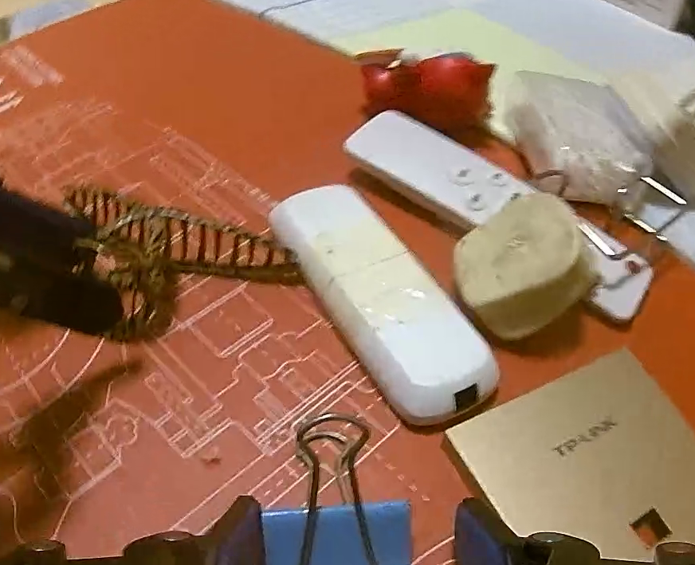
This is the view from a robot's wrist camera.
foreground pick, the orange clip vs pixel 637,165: no orange clip visible
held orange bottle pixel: no held orange bottle in this image
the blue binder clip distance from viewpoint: 15.1 centimeters
